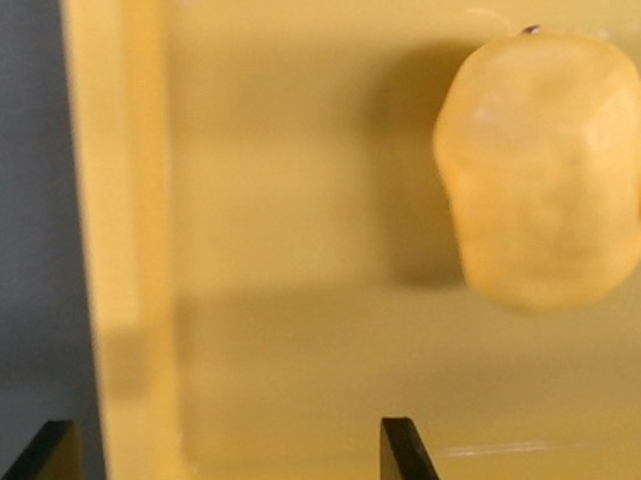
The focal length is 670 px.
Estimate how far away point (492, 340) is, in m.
0.269
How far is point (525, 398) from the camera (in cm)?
28.5
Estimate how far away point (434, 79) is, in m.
0.219
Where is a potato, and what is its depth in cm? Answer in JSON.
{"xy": [544, 143], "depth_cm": 17.9}
